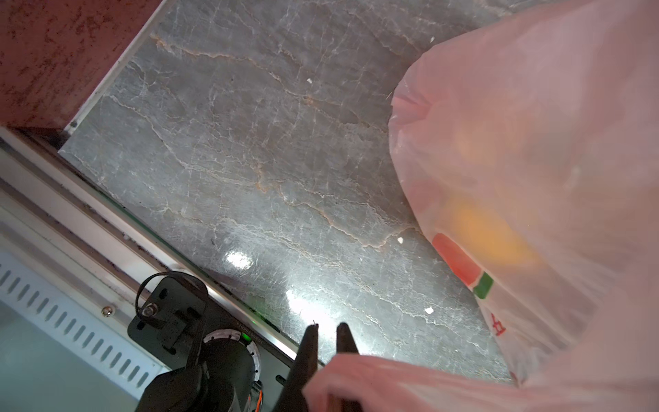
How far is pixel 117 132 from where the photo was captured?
24.0cm

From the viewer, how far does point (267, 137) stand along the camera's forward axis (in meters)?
0.25

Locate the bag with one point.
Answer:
(534, 124)

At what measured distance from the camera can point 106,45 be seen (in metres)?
0.27

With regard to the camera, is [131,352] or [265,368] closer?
[265,368]

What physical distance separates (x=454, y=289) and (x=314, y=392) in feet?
0.81

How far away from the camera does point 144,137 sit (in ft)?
0.79

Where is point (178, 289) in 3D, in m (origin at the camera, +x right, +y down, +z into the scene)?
(-0.150, 0.080, 0.234)

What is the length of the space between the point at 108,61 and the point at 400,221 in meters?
0.39

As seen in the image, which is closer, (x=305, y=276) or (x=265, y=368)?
(x=265, y=368)

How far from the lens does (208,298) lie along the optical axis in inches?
9.79

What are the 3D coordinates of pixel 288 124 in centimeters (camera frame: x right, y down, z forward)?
(-4.2, -8.0, 25.0)

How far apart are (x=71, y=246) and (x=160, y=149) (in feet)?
0.42

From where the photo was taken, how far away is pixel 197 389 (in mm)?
141

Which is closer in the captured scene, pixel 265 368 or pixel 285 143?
pixel 265 368

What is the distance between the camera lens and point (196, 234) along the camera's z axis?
0.800ft

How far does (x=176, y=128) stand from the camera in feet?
0.80

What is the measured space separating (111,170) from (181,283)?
5.17 inches
